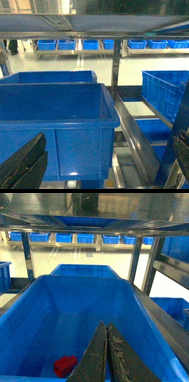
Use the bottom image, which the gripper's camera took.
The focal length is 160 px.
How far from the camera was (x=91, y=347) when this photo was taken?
7.4 cm

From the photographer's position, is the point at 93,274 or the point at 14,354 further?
the point at 93,274

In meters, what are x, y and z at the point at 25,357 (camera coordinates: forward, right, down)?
(0.416, -0.186, 0.188)

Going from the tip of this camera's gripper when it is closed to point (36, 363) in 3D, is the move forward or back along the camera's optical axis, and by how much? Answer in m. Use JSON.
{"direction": "forward", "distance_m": 0.315}

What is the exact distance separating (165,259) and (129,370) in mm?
948

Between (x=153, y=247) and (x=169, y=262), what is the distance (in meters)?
0.13

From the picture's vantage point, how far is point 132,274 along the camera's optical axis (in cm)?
104.1

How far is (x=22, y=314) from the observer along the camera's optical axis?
0.40 metres

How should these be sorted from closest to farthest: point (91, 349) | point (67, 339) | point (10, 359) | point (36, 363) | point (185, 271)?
point (91, 349), point (10, 359), point (36, 363), point (67, 339), point (185, 271)

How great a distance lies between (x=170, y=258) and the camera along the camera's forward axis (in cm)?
86.7

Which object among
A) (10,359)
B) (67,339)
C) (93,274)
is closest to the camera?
(10,359)

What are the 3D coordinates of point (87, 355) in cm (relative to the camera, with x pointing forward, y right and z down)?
(6.9, -0.3, 3.0)

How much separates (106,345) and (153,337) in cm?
26.1

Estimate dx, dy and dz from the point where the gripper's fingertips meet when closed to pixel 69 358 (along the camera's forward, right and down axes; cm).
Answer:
(29.1, -7.0, 15.5)

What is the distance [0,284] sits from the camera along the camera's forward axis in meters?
0.87

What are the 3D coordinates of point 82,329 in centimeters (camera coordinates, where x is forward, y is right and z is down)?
(57.1, -4.6, 15.5)

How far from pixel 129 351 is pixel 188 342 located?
538mm

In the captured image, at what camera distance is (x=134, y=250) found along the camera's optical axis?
38.89 inches

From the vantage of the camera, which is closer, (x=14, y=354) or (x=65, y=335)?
(x=14, y=354)

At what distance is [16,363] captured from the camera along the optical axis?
0.36m

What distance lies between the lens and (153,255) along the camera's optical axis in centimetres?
95.5

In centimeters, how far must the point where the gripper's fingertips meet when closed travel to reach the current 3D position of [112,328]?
1.2

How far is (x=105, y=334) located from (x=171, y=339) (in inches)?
22.39

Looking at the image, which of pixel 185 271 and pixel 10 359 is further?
pixel 185 271

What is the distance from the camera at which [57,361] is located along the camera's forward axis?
377mm

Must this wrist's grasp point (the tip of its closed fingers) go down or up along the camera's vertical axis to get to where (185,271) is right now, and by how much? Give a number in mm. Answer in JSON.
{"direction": "up", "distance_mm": 102}
